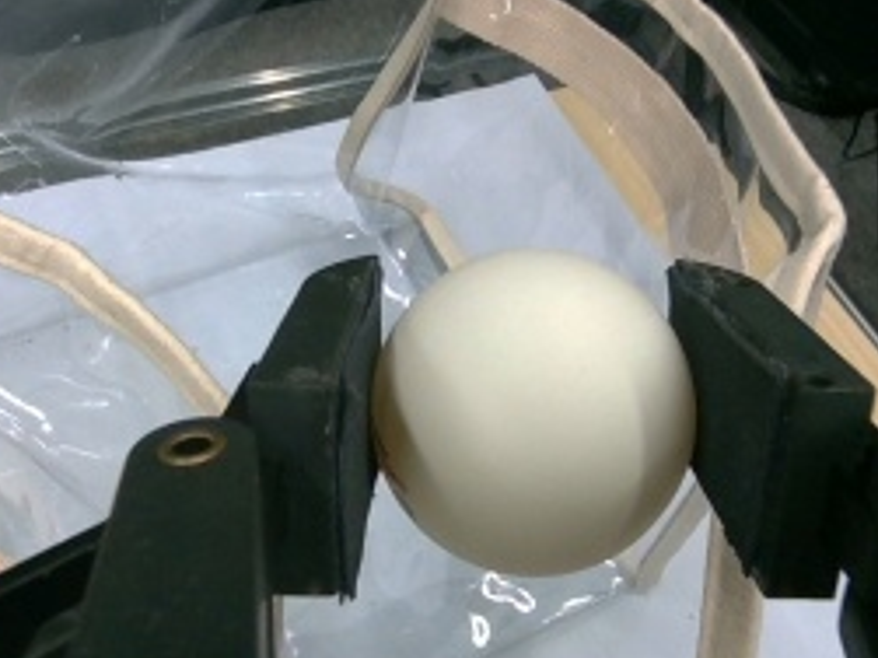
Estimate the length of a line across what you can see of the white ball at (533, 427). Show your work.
Physical span: about 3.9 cm
Edges: (533, 250), (533, 575)
Span in pixels = 575 - 250 = 325 px
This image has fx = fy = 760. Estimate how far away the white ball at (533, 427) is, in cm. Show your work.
Distance from the camera = focal length * physical span / span in pixels = 760 * 3.9 / 325 = 9.1 cm
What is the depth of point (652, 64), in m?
0.25
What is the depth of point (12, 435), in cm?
30.0
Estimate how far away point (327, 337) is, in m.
0.08
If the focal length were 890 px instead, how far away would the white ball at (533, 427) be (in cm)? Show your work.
Distance from the camera = focal length * physical span / span in pixels = 890 * 3.9 / 325 = 10.7 cm
